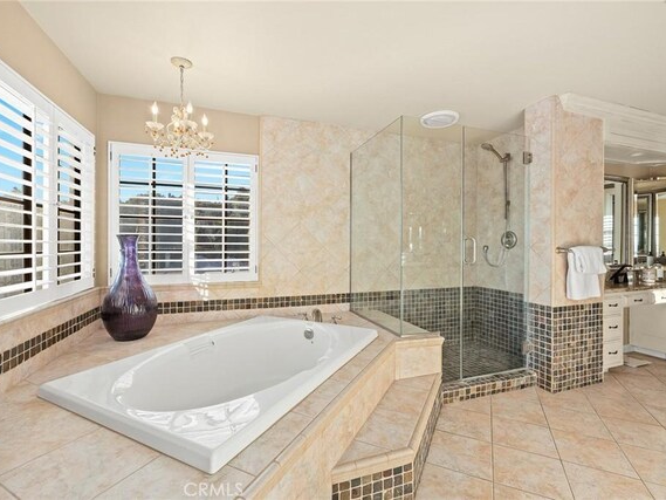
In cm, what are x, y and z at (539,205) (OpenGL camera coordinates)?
(167, 36, -273)

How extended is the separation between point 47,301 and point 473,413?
272 centimetres

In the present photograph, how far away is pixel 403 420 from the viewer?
1.79 meters

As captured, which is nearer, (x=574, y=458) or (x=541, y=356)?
(x=574, y=458)

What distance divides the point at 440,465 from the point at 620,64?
2.71 metres

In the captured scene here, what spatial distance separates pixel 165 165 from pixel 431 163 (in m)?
2.25

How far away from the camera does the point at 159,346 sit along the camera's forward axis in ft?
7.19

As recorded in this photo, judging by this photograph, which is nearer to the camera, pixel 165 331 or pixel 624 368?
pixel 165 331

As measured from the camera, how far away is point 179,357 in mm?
2058

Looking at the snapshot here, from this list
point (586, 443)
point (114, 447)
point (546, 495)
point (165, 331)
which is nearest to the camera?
point (114, 447)

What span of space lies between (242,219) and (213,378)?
1.33 m

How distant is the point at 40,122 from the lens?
1829 mm

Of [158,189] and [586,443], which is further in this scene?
[158,189]

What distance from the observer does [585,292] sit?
2.66m

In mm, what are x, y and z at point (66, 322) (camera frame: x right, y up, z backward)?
(-1601, -436, -2087)

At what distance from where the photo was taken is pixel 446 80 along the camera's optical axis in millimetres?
2383

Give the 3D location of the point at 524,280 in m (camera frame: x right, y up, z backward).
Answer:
(1.65, -0.26, -2.90)

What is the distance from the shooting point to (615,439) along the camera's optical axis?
2.06m

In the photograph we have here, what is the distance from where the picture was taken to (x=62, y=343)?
6.67ft

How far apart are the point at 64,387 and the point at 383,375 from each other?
5.21 ft

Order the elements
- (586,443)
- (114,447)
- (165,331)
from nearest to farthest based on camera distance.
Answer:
(114,447) < (586,443) < (165,331)

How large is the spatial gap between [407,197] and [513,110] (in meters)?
1.17

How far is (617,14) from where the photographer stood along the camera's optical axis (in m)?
1.69
